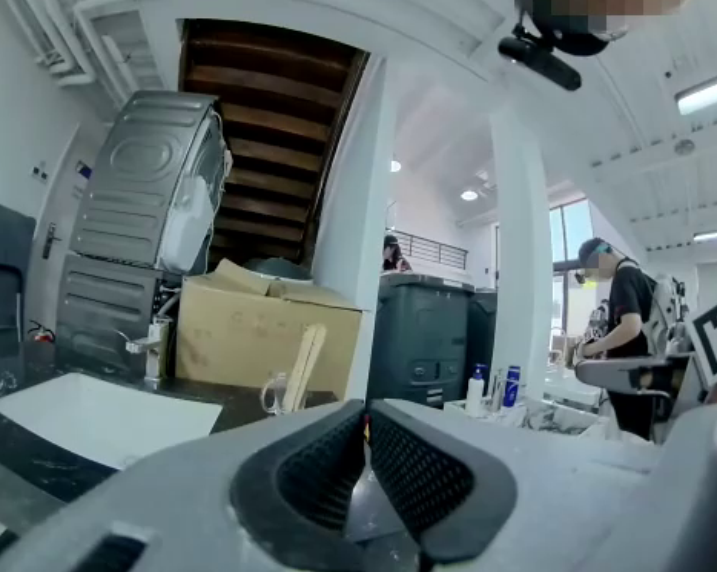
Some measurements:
1. Straight-line distance, the surface at column 515, row 144 to the surface at column 547, row 332?
approximately 114.8 cm
2. Straight-line distance, the surface at column 406, row 358 to the surface at column 243, row 88?
approximately 205.5 cm
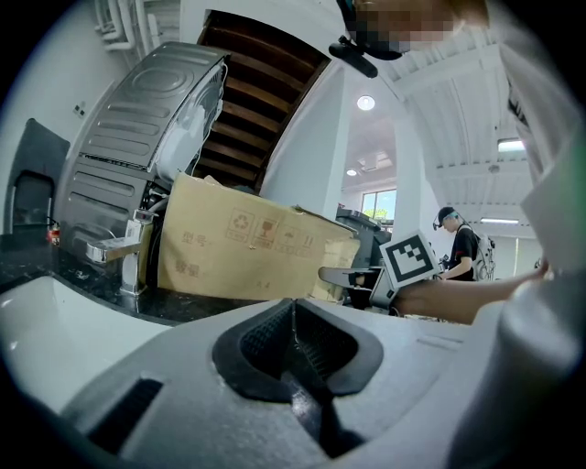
3. Straight-line distance, the surface at column 203, row 197 to the surface at column 344, row 290?
approximately 35.2 cm
4. Straight-line distance, the surface at column 341, row 236 to the surface at column 274, row 173?
approximately 161.8 cm
